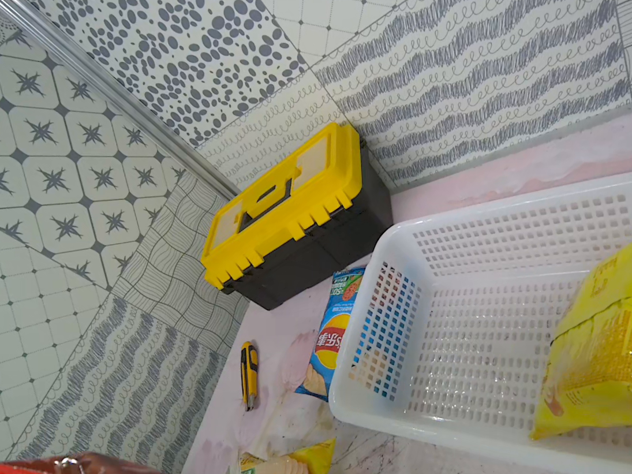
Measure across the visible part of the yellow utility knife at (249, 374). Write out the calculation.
True size ≈ 13.6 cm
Opposite edges: (249, 341), (249, 410)
Size in pixels = 410 - 341 = 69 px
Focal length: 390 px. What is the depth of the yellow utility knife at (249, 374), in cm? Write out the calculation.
Distance = focal length × true size / size in pixels = 390 × 13.6 / 69 = 76.9 cm
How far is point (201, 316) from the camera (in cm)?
87.5
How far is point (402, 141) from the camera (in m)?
0.719
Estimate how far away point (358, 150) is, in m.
0.660
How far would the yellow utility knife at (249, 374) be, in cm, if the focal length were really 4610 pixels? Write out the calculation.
Distance = focal length × true size / size in pixels = 4610 × 13.6 / 69 = 908.6 cm
